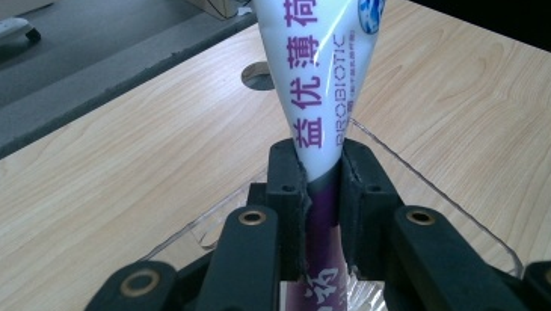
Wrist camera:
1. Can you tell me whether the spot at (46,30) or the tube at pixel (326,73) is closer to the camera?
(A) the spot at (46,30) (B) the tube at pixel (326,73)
(B) the tube at pixel (326,73)
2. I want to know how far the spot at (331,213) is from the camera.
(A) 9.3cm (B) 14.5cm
(A) 9.3cm
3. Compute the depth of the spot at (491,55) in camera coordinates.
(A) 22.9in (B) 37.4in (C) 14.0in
(C) 14.0in
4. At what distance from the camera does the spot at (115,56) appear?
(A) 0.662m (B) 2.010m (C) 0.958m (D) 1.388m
(D) 1.388m
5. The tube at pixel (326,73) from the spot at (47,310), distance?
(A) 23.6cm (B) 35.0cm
(A) 23.6cm
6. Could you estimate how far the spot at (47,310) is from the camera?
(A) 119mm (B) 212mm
(B) 212mm
